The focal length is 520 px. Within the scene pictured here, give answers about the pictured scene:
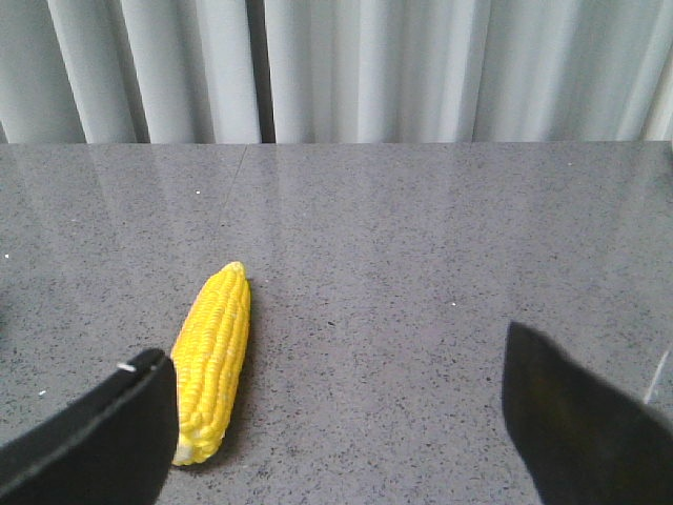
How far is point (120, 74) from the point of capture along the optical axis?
27.34 inches

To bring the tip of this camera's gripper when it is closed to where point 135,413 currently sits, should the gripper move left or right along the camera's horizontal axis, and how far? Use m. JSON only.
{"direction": "left", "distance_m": 0.039}

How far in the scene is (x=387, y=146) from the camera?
0.71m

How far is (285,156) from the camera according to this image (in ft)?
2.25

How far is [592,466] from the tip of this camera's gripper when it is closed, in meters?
0.05

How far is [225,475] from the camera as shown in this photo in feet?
1.03

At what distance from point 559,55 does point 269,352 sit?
1.730 ft

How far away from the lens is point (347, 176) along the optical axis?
639 mm

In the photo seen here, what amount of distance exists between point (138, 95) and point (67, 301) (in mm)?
362

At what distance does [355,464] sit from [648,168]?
544 mm

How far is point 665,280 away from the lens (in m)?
0.46

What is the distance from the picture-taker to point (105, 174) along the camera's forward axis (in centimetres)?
64.6

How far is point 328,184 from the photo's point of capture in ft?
2.04

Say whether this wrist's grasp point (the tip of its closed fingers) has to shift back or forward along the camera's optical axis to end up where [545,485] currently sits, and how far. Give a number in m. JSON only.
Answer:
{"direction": "back", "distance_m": 0.017}

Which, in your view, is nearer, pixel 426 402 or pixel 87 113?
pixel 426 402

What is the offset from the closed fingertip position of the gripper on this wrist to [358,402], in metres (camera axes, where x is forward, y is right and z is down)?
(0.241, 0.014, 0.080)

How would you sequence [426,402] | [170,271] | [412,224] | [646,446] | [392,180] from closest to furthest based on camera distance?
[646,446] < [426,402] < [170,271] < [412,224] < [392,180]

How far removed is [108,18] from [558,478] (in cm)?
72.3

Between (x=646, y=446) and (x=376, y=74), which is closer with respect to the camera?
(x=646, y=446)

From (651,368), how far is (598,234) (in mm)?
180

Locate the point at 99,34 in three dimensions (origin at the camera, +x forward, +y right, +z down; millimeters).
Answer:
(659, -295, -260)

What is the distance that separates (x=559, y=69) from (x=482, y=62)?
0.10 m

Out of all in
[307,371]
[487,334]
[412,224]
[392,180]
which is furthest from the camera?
[392,180]

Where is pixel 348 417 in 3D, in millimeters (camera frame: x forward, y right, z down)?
(348, 10, 118)

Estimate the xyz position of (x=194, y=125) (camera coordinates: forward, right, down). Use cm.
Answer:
(73.7, -19.8, -16.2)

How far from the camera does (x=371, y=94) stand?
0.69 m

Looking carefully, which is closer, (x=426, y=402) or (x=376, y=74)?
(x=426, y=402)
